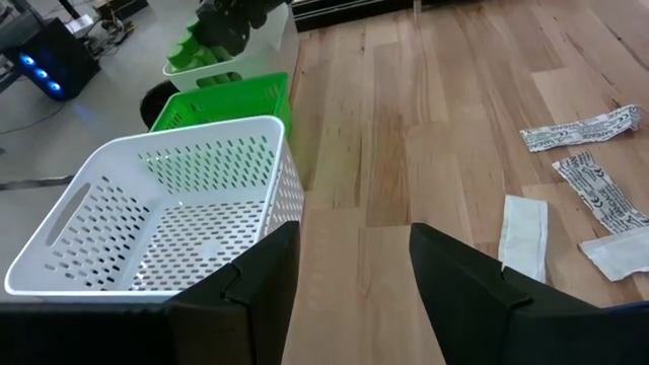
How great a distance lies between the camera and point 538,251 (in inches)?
8.84

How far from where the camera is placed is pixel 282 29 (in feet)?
1.39

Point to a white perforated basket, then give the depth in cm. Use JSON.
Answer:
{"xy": [152, 219], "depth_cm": 34.3}

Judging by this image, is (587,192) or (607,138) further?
(607,138)

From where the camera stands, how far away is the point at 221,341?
4.8 centimetres

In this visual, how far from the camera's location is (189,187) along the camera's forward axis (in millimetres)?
339

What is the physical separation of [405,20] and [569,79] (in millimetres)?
238

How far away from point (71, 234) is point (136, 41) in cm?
376.7

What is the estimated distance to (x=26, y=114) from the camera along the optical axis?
282.7 centimetres

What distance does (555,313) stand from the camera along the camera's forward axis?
0.160ft

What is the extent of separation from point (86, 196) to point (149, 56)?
324.0cm

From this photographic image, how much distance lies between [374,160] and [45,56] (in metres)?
3.41

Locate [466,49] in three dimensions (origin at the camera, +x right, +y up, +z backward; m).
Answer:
(0.170, 0.164, -0.394)

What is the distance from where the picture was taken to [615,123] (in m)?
0.27

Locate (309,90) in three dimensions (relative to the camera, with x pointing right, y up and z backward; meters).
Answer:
(-0.022, 0.122, -0.426)

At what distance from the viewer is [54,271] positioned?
0.835ft

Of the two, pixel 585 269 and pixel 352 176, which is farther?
pixel 352 176

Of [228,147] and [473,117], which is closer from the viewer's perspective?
[228,147]
